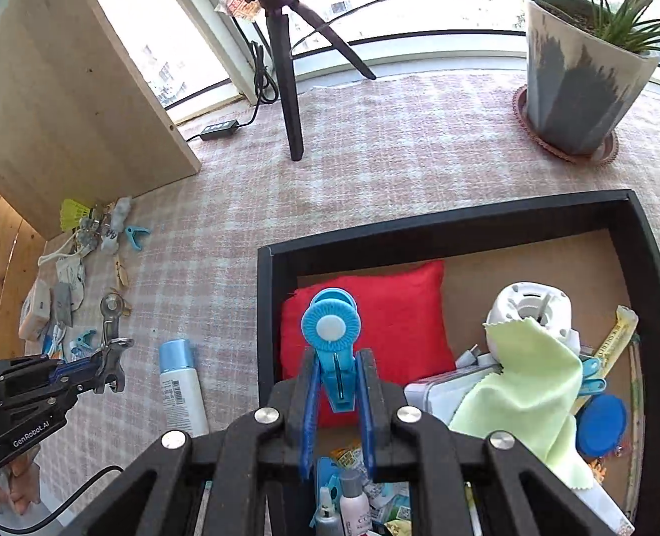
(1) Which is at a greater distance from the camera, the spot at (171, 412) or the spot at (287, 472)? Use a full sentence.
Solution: Ranking the spot at (171, 412) and the spot at (287, 472) by depth, the farther comes out as the spot at (171, 412).
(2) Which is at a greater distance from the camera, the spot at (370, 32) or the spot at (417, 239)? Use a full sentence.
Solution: Ranking the spot at (370, 32) and the spot at (417, 239) by depth, the farther comes out as the spot at (370, 32).
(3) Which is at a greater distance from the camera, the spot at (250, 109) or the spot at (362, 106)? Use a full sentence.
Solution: Ranking the spot at (250, 109) and the spot at (362, 106) by depth, the farther comes out as the spot at (250, 109).
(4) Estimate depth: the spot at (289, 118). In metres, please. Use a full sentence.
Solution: The distance between the lens and the spot at (289, 118) is 0.283 m.
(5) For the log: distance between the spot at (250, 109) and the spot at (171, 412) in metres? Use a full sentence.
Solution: The spot at (171, 412) lies at a distance from the spot at (250, 109) of about 0.387 m.
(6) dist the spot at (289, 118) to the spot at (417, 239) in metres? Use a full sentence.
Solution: Measured point to point, the spot at (289, 118) and the spot at (417, 239) are 0.180 m apart.
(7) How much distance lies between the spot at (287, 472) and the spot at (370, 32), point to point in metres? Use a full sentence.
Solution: The spot at (287, 472) and the spot at (370, 32) sit about 0.506 m from each other.
